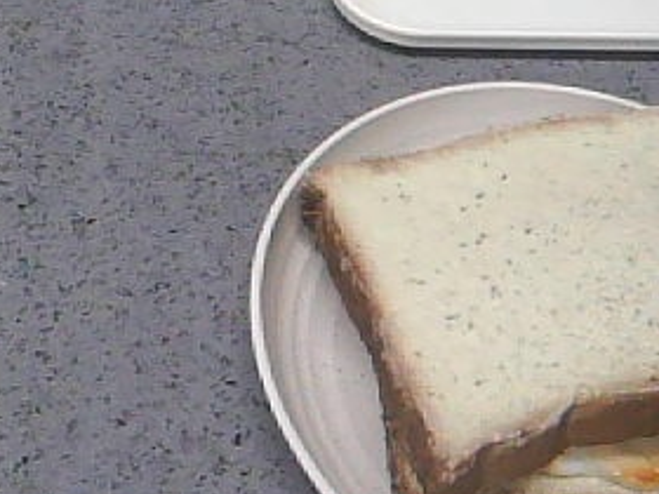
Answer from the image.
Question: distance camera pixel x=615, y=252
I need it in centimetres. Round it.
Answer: 33

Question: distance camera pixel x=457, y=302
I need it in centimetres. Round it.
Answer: 31

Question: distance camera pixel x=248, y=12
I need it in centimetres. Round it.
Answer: 45

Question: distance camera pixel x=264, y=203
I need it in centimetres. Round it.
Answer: 39

